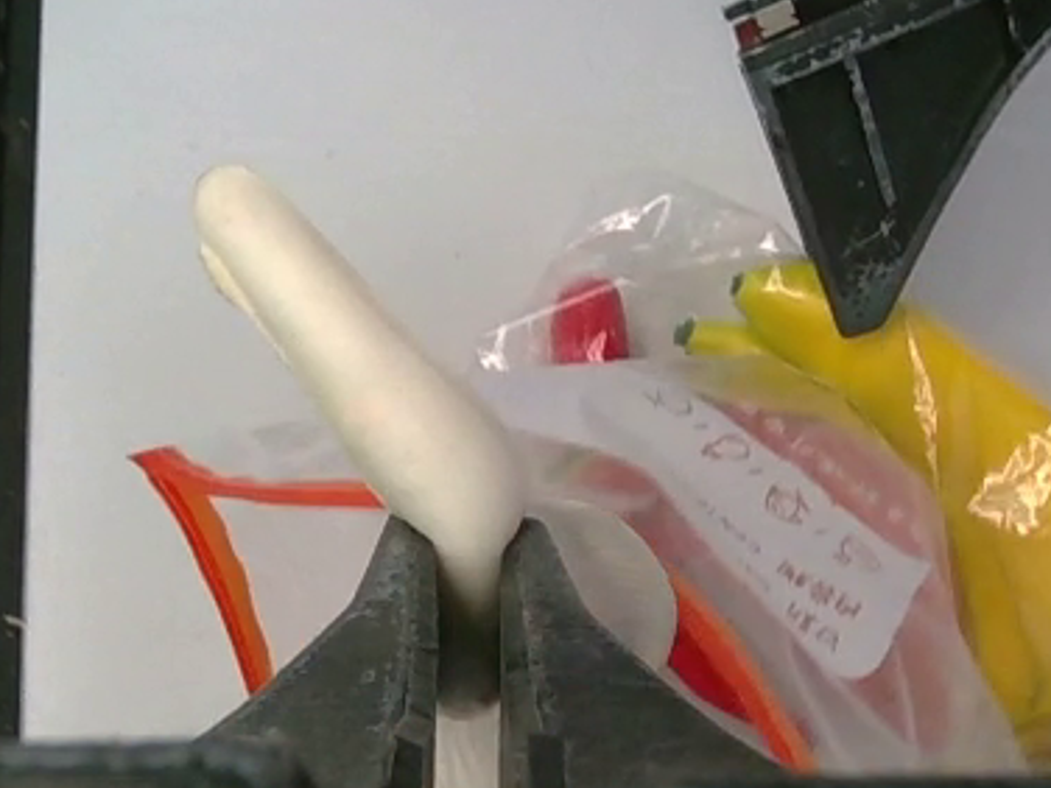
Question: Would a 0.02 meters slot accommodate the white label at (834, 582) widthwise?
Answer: No

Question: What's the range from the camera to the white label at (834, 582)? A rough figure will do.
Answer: About 32 centimeters

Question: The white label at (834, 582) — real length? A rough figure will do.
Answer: About 11 centimeters

